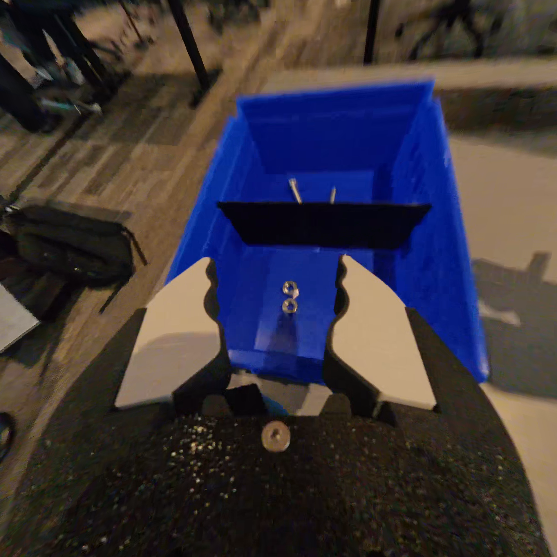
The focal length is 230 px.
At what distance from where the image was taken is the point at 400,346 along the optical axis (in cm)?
7.3

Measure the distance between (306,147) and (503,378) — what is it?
1.069 ft

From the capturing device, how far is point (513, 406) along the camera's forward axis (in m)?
0.198

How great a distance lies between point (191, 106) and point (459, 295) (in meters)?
2.378

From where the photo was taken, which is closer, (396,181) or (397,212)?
(397,212)

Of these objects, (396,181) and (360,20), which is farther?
(360,20)

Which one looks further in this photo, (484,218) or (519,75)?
(519,75)

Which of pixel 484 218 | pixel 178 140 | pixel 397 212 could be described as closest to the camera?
pixel 397 212

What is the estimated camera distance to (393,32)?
1.866 metres

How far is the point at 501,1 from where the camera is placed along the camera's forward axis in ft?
5.871

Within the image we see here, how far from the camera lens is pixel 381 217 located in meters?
0.220

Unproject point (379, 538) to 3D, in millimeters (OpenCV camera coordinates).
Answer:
(16, 41, 37)

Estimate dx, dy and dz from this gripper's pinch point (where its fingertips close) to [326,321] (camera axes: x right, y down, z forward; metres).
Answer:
(0.053, 0.058, 0.109)

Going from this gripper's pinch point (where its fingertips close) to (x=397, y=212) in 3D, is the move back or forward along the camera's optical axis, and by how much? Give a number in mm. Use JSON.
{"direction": "forward", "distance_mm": 67}

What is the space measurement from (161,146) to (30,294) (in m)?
1.260

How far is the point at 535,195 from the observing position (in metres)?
0.273

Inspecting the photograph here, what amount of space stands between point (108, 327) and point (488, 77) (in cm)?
154.6

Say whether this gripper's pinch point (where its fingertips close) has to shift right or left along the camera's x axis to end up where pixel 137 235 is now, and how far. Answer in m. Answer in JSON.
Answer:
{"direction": "left", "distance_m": 0.851}

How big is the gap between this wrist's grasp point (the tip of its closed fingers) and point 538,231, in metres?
0.308

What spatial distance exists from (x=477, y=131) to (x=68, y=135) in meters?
2.928

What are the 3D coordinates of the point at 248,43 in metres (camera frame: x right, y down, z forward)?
(-0.288, -2.229, 2.218)

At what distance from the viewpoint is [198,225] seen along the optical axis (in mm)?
216

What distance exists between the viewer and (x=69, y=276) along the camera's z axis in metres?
1.121

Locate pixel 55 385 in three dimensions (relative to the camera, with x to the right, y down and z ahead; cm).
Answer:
(-104.1, 49.8, 109.1)

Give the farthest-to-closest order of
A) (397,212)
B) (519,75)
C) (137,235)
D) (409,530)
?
(137,235) > (519,75) > (397,212) > (409,530)

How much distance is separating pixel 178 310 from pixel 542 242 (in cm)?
36.0

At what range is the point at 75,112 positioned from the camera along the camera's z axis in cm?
219.7
